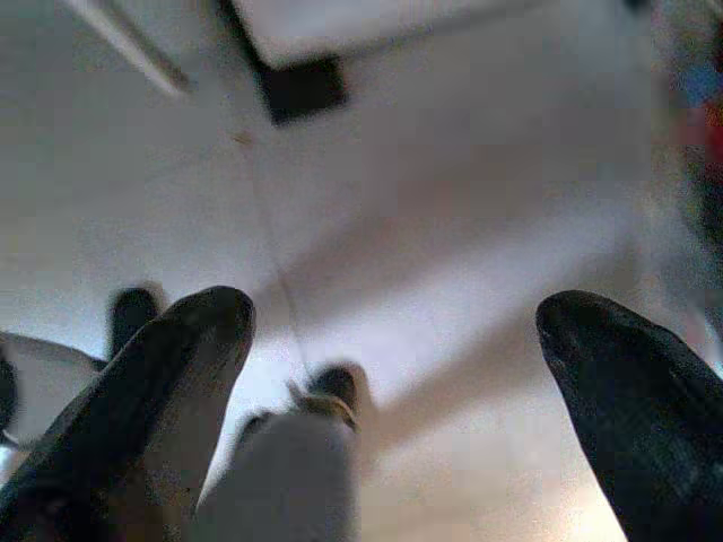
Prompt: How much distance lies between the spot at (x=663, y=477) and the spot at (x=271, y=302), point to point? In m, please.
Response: 0.609

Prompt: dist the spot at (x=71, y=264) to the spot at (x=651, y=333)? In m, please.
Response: 0.758

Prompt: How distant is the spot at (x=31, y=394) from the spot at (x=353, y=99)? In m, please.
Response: 0.515

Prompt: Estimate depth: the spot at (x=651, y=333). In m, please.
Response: 0.075

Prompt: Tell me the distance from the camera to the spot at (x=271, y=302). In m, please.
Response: 0.648

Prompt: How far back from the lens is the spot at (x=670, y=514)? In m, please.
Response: 0.063

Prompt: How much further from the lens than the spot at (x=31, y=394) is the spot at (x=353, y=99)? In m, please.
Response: 0.323

